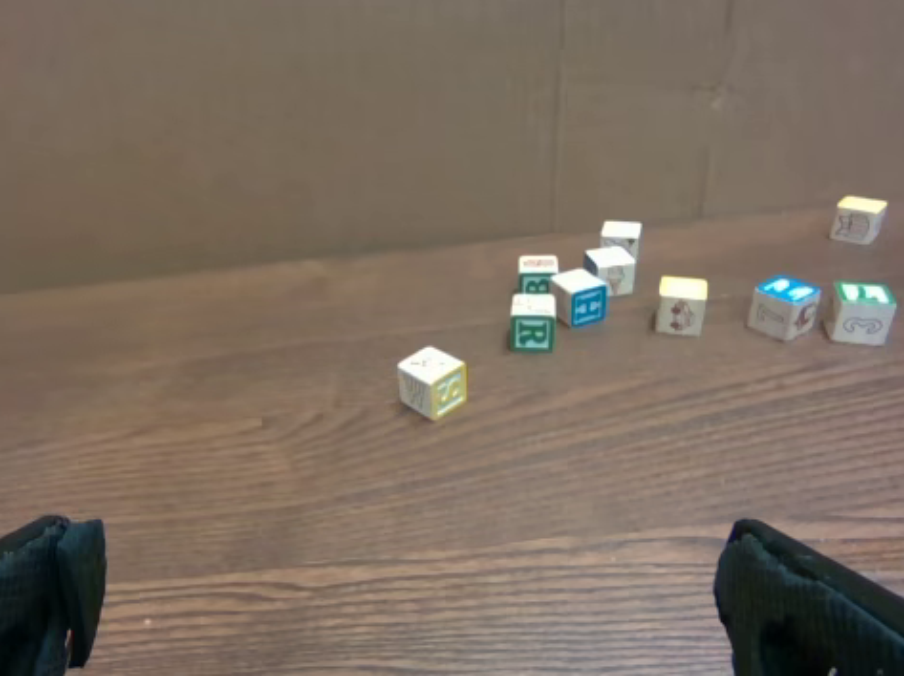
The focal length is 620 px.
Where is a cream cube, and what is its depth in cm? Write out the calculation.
Pixel: (606, 262)
Edge pixels: (610, 247), (610, 295)
Size in pixels = 295 - 247 = 48 px
Physical size ≈ 3.8 cm
Depth = focal length · physical size / size in pixels = 620 · 3.8 / 48 = 49.1 cm
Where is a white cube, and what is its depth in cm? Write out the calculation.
Pixel: (866, 304)
Edge pixels: (858, 341), (864, 282)
Size in pixels = √((864 - 858)² + (341 - 282)²) = 59 px
Physical size ≈ 3.9 cm
Depth = focal length · physical size / size in pixels = 620 · 3.9 / 59 = 41.0 cm
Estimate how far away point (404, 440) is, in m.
0.374
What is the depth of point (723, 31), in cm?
53.2
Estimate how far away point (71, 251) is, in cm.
66.1
